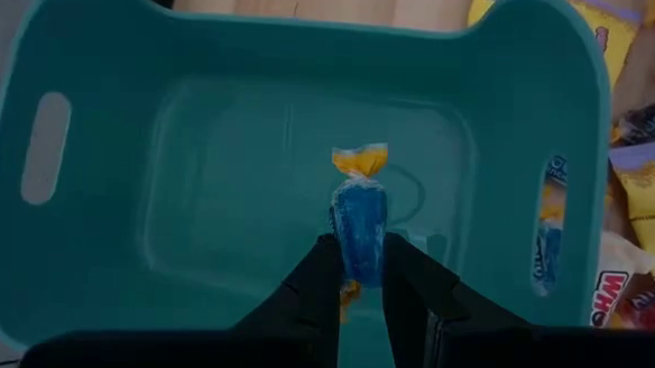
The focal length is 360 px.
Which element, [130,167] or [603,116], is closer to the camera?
[603,116]

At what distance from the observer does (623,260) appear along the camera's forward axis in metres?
0.158

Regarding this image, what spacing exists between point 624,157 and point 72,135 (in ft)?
0.831

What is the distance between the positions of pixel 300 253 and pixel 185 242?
6.4cm

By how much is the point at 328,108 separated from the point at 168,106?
9.0cm

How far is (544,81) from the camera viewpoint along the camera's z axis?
0.413 feet

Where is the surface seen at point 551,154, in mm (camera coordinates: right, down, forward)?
(77, -10, 126)

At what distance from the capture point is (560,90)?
12.0cm

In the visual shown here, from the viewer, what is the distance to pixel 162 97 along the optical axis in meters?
0.198

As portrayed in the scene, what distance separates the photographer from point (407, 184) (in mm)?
185

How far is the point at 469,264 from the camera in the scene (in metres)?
0.173

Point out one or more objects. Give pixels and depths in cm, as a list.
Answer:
- teal bin (91, 264): 16.6 cm
- blue wrapped sweet (358, 227): 10.1 cm

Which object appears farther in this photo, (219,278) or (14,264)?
(219,278)

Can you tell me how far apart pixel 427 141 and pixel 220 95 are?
115 mm

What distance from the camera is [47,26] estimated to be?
139 millimetres

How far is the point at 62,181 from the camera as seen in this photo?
0.509ft

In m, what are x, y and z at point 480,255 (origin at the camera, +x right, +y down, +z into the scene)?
(0.070, 0.033, 0.167)

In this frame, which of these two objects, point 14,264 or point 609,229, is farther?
point 609,229
